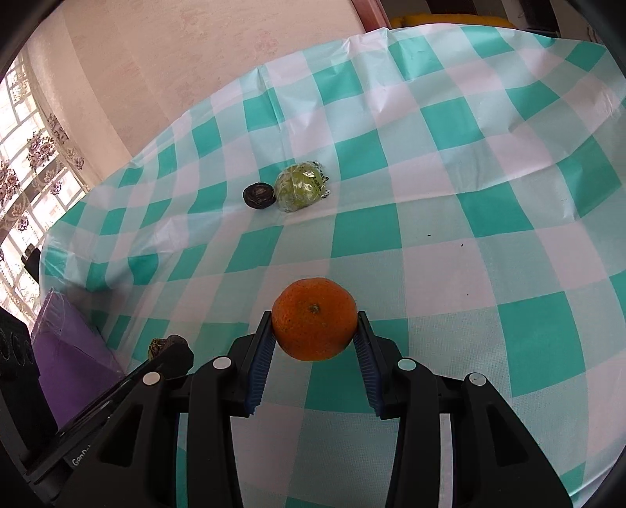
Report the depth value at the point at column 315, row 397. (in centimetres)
12.3 centimetres from the camera.
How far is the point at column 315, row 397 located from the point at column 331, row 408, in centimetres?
1.1 centimetres or so.
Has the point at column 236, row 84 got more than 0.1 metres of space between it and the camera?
Yes.
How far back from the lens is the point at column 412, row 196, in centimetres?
Approximately 20.4 centimetres.
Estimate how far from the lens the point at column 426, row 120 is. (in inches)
8.3 inches from the camera.
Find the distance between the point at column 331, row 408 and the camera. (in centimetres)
The camera is 11.6 centimetres from the point at column 331, row 408.
